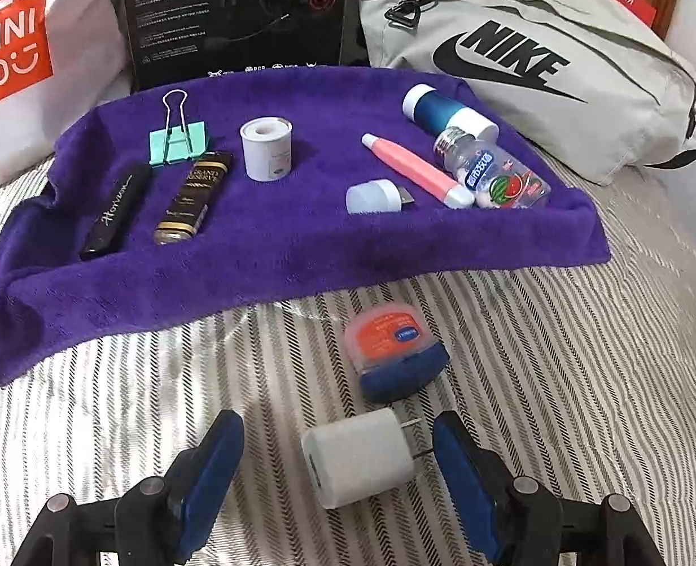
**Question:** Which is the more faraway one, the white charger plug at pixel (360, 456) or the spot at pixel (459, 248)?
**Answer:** spot at pixel (459, 248)

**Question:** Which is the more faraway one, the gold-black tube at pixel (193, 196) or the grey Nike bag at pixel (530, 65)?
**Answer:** grey Nike bag

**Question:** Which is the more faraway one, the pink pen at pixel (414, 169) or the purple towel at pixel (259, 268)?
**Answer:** pink pen

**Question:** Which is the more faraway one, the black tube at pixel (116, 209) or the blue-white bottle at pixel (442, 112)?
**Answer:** blue-white bottle

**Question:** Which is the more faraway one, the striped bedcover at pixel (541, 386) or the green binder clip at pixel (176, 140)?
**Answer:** green binder clip

